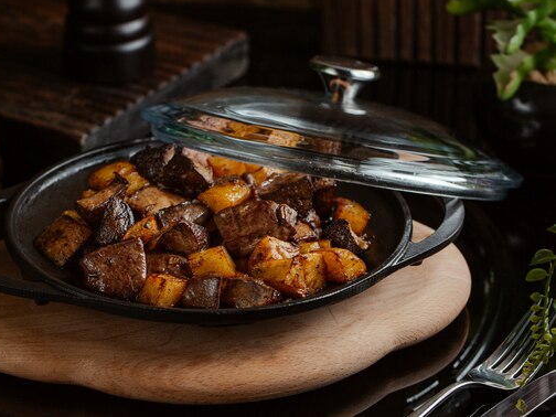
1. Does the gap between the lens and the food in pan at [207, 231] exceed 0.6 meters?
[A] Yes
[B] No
[A] Yes
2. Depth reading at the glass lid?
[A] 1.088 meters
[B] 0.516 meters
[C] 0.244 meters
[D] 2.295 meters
[A] 1.088 meters
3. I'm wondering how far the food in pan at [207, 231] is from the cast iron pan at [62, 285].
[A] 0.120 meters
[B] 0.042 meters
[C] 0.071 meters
[A] 0.120 meters
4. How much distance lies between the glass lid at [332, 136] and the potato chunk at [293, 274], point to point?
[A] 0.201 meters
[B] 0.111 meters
[B] 0.111 meters
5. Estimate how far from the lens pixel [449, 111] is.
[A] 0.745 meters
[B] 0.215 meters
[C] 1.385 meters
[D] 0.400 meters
[C] 1.385 meters
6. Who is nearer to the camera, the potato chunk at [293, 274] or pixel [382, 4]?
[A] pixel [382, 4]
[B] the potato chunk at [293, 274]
[B] the potato chunk at [293, 274]
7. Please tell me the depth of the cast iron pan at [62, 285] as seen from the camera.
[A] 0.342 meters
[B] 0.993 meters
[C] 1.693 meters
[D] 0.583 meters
[B] 0.993 meters
